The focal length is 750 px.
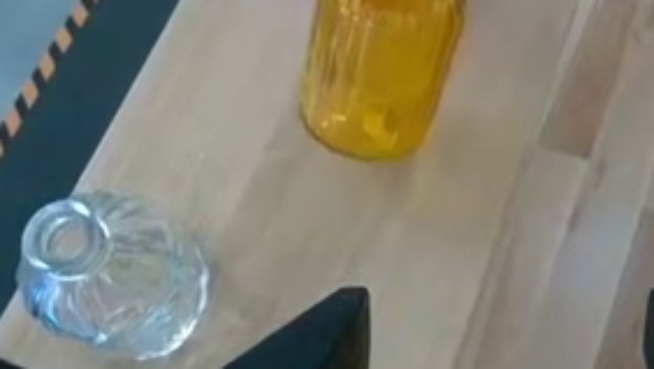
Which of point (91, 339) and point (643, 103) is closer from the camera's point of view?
point (91, 339)

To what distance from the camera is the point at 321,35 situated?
30.2 cm

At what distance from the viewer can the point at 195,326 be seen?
34.4 cm

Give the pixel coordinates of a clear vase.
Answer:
(114,272)

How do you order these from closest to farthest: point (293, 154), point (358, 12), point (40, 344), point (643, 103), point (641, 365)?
point (358, 12), point (40, 344), point (293, 154), point (641, 365), point (643, 103)

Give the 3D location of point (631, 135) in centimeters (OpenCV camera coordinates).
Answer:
(21.5, -3.5, 50.5)

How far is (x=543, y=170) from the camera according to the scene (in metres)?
0.505

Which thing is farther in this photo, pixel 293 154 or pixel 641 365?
pixel 641 365

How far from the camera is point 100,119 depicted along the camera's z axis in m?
1.501

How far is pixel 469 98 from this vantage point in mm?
370

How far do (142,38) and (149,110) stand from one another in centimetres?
122.2

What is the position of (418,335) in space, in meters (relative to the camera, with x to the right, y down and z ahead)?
(0.041, 0.067, 0.331)

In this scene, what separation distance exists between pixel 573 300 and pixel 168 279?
0.889 ft

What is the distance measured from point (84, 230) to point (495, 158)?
18.3cm

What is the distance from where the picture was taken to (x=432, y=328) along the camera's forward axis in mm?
331

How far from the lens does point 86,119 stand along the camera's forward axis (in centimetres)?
150.5

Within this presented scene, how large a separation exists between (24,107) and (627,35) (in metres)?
1.273

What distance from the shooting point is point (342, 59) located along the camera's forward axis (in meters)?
0.299
